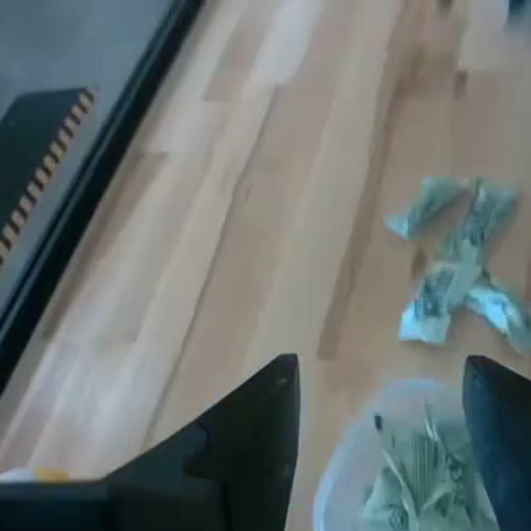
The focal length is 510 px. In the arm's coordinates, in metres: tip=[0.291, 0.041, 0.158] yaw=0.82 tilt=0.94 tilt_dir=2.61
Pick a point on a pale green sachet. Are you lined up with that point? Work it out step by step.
Pale green sachet: at (443, 189)
Going straight down, the gripper lands at: (439, 476)
Gap right in the picture ≈ 0.015 m
Gap up in the picture ≈ 0.176 m
Picture right, in the arm's axes = (cos(yaw), sin(yaw)) = (cos(0.82), sin(0.82)) = (0.682, 0.731)
Picture up, in the arm's axes = (-sin(yaw), cos(yaw)) = (-0.731, 0.682)
Move = gap right · picture right + gap up · picture up = 0.015 · (0.682, 0.731) + 0.176 · (-0.731, 0.682) = (-0.118, 0.131) m
Goal = tip + move = (0.291, 0.041) + (-0.118, 0.131) = (0.173, 0.172) m
Distance to move = √((-0.118)² + 0.131²) = 0.176 m
Lined up (within 0.02 m)? 0.176 ≥ 0.02, so no
